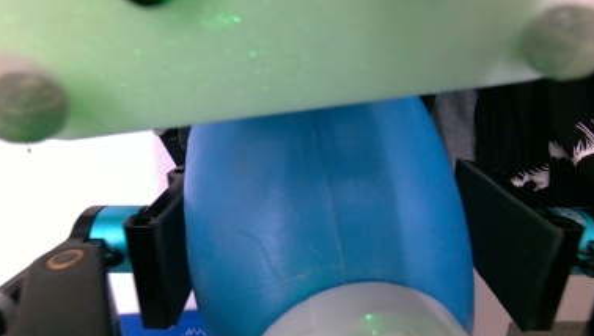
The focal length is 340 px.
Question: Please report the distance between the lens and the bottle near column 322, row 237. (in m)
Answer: Its depth is about 0.062 m.

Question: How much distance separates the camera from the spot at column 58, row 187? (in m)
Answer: About 0.260 m.

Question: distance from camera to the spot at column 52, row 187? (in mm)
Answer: Close to 260 mm.

